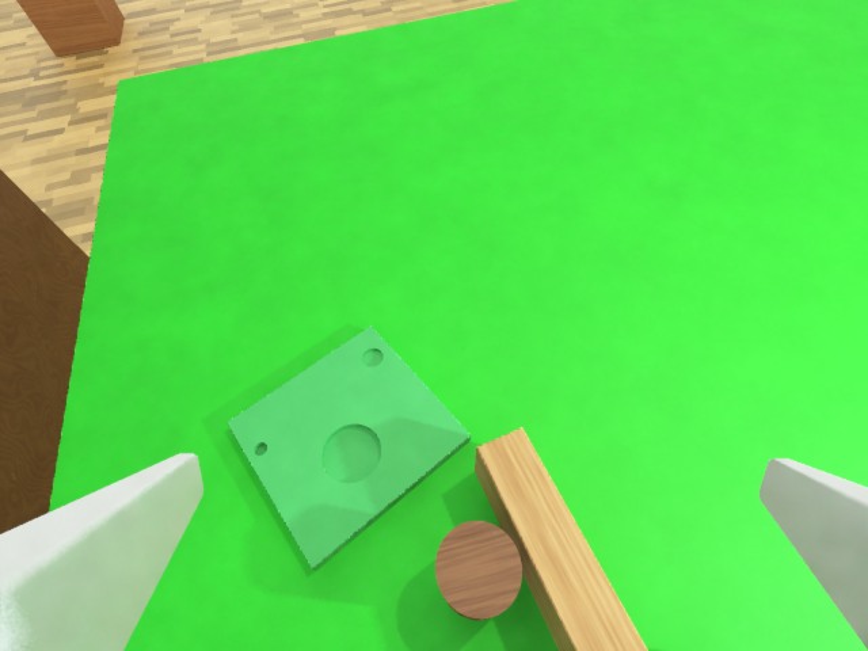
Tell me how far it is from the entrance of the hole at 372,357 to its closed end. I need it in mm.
4 mm.

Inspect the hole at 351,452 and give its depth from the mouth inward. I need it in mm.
6 mm.

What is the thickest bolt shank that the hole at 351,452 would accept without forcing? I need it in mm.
43 mm.

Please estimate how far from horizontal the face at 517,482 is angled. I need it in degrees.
0°.

